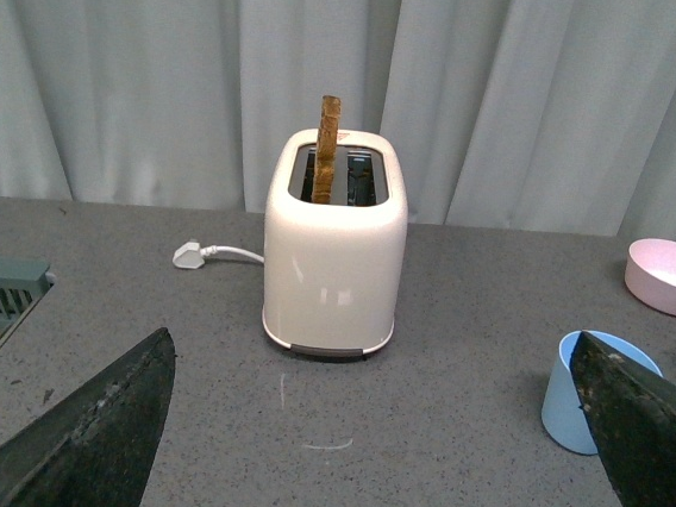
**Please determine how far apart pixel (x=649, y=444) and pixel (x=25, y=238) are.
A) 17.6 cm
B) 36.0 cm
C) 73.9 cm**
C) 73.9 cm

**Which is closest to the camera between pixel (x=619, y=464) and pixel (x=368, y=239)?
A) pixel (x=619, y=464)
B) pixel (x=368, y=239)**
A) pixel (x=619, y=464)

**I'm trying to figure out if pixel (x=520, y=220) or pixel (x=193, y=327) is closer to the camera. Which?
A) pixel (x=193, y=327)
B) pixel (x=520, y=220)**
A) pixel (x=193, y=327)

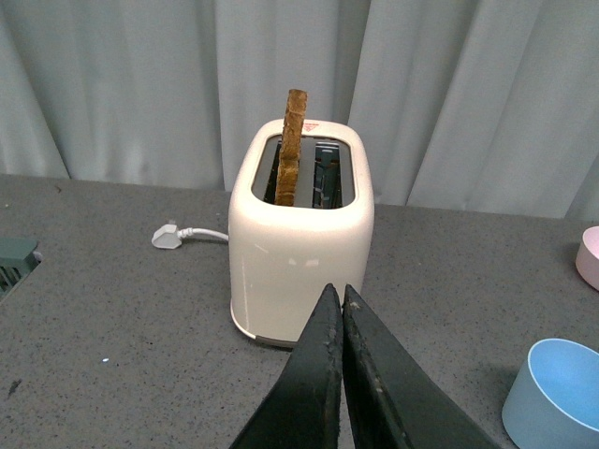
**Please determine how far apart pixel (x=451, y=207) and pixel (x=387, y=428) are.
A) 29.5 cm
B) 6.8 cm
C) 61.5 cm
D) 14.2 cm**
C) 61.5 cm

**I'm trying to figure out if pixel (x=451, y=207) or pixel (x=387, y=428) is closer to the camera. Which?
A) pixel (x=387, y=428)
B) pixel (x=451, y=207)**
A) pixel (x=387, y=428)

